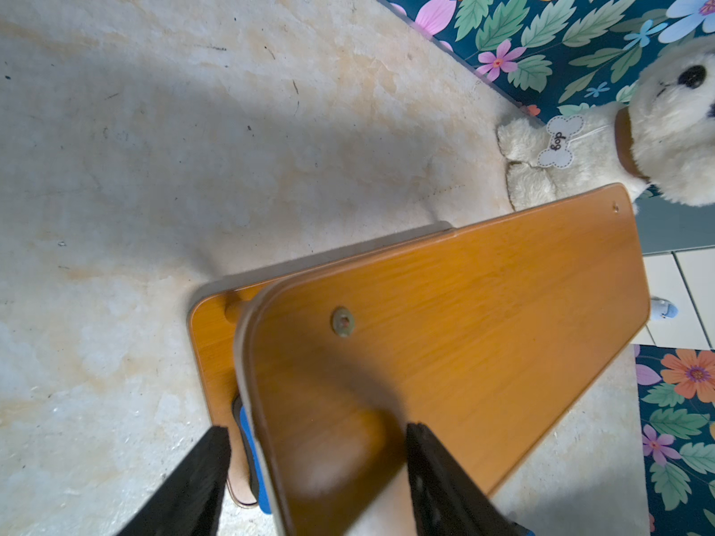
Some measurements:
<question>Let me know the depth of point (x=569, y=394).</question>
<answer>Roughly 6.6 in</answer>
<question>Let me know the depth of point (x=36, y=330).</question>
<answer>Roughly 5.6 in</answer>
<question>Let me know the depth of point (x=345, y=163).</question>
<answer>Roughly 11.1 in</answer>
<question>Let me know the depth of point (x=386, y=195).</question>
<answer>Roughly 12.1 in</answer>
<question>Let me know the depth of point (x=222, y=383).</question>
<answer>Roughly 7.5 in</answer>
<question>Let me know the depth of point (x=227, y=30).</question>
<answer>Roughly 8.9 in</answer>
